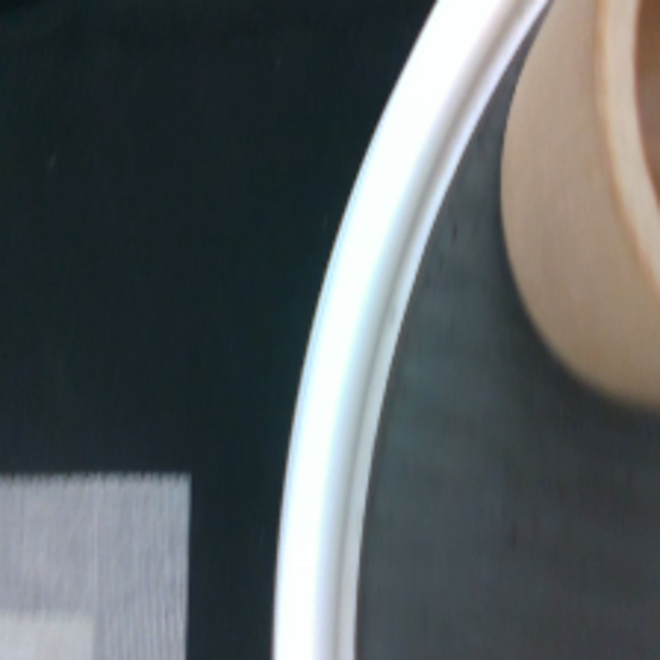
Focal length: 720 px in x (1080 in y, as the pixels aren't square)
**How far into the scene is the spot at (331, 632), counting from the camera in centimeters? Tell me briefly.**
Estimated at 15.0 cm.

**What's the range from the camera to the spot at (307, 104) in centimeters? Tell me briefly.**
Roughly 34.3 cm from the viewpoint.

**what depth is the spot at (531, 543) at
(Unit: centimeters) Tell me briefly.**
Estimated at 15.3 cm.

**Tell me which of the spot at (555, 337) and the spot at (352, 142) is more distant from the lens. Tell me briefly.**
The spot at (352, 142), by depth.

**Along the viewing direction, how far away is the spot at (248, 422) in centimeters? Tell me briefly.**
Looks like 33.5 cm.

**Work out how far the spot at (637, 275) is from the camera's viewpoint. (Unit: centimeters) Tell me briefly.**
Roughly 8.4 cm.

